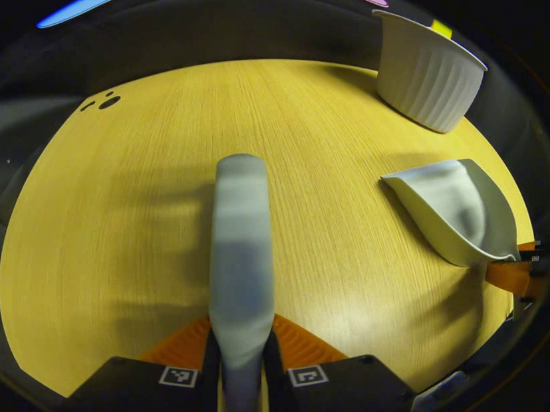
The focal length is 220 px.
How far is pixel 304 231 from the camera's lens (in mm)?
175

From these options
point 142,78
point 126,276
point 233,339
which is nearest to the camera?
point 233,339

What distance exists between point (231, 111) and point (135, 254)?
0.237m

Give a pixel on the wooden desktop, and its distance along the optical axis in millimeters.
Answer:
(129, 229), 163 millimeters

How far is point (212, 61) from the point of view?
0.397m

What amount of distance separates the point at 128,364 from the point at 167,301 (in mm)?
89

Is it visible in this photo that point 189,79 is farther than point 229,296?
Yes

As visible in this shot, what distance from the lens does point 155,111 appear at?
267mm

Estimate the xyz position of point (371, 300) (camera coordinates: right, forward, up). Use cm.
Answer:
(8.2, 14.5, -8.3)

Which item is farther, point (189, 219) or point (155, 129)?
point (155, 129)

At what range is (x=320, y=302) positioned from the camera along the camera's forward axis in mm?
144

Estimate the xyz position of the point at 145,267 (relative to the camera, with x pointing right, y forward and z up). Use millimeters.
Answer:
(-106, 146, -58)

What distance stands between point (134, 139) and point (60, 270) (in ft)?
0.700

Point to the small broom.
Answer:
(241, 242)

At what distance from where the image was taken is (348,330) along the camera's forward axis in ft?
0.432

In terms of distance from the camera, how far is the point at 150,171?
20.0cm

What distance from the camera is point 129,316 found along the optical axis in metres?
0.120

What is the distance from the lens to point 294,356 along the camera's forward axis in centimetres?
7.7

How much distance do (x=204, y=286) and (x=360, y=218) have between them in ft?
0.487
